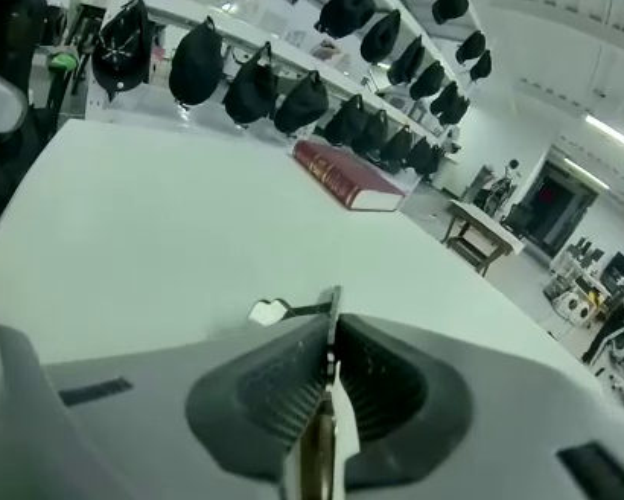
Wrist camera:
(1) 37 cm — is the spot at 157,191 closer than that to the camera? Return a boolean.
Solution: True
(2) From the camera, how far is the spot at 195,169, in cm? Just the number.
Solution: 28.2
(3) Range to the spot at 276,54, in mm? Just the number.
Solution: 573
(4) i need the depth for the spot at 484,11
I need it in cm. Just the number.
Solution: 120.8
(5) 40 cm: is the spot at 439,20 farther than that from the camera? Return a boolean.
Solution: True
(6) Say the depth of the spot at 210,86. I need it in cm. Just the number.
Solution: 51.9
